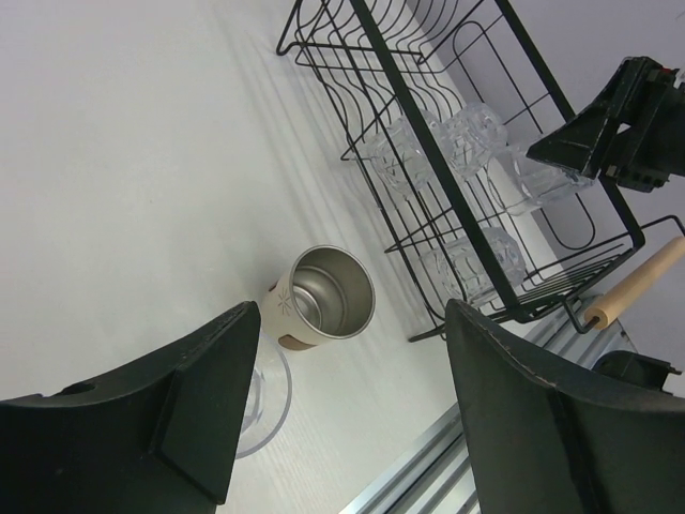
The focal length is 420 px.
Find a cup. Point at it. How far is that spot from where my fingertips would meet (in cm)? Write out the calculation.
Where the fingertips would meet: pixel (350, 311), depth ≈ 14.9 cm
Cup: pixel (322, 302), depth ≈ 38.9 cm
Forward = object depth - fingertip depth = 38.9 - 14.9 = 24.0 cm
Right of the fingertips ≈ -2.4 cm
Down from the fingertips ≈ 2.2 cm
Total distance = √(forward² + right² + down²) = √(24.0² + (-2.4)² + 2.2²) = 24.2 cm
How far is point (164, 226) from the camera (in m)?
0.36
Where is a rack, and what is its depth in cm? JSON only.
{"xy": [389, 59], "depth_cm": 37.1}
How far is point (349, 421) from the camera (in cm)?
38.8
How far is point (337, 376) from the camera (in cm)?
39.8
